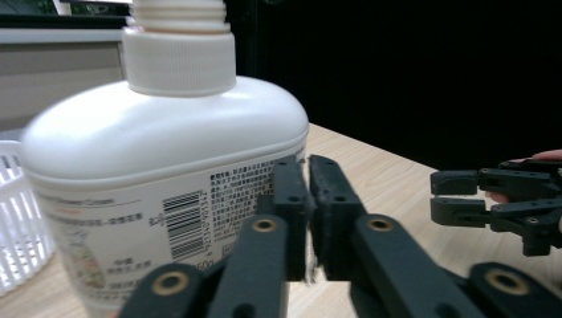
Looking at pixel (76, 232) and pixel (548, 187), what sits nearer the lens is pixel (76, 232).
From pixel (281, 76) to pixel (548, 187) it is 128.0 cm.
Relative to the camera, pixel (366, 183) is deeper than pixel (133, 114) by 32.6 cm.
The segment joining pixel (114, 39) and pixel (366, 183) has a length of 143.2 cm.
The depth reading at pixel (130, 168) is 8.0 cm.
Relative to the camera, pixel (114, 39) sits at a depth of 134.3 cm.
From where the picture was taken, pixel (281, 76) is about 142.1 cm away.
